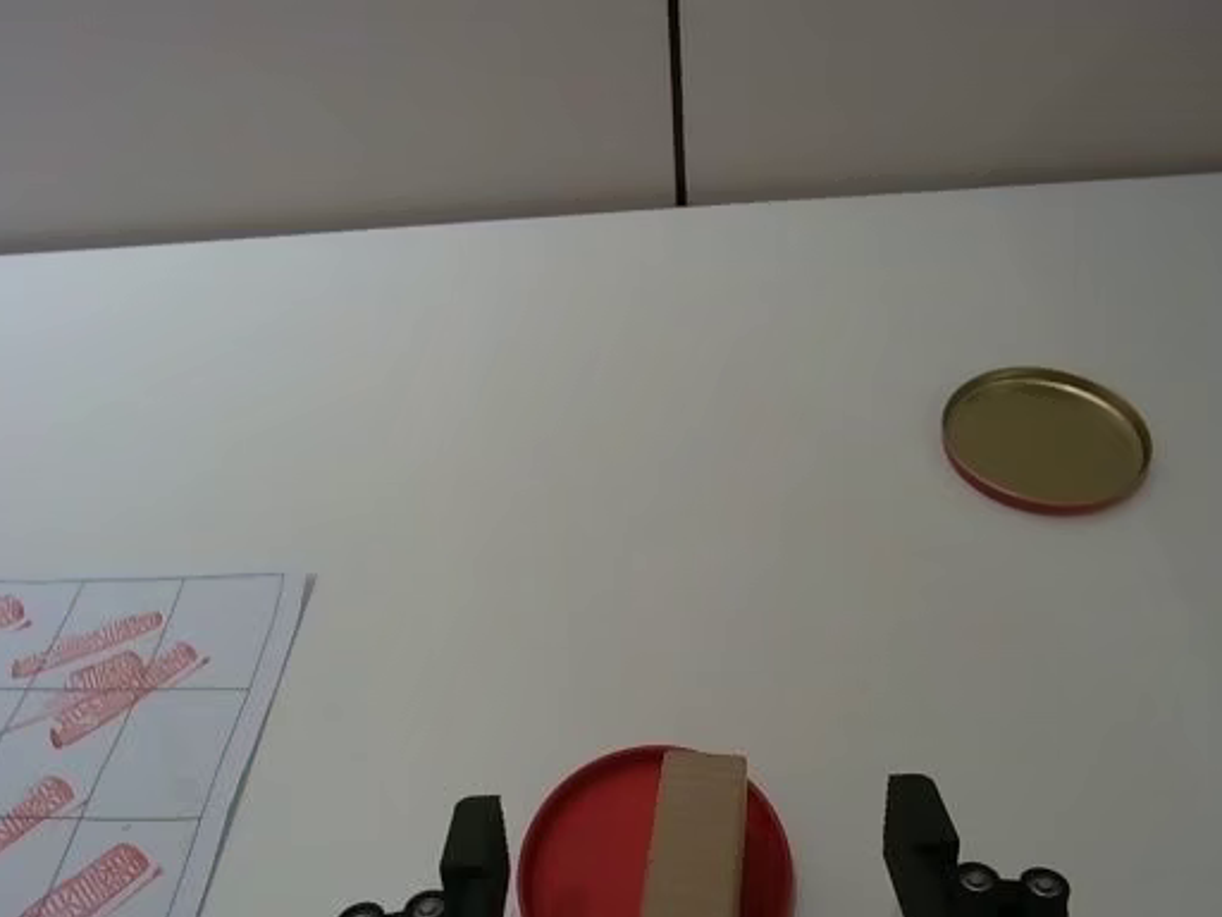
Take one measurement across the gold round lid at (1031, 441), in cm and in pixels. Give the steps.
Physical size ≈ 7.2 cm
Edges: (941, 441), (1151, 441)
Apparent size = 1151 − 941 = 210 px
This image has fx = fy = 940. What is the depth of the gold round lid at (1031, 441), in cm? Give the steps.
Distance = focal length × physical size ÷ apparent size = 940 × 7.2 ÷ 210 = 32.2 cm
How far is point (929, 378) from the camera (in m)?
0.34
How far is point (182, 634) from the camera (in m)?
0.29
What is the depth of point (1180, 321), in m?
0.36
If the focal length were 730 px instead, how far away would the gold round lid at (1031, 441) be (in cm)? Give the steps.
Distance = focal length × physical size ÷ apparent size = 730 × 7.2 ÷ 210 = 25.0 cm
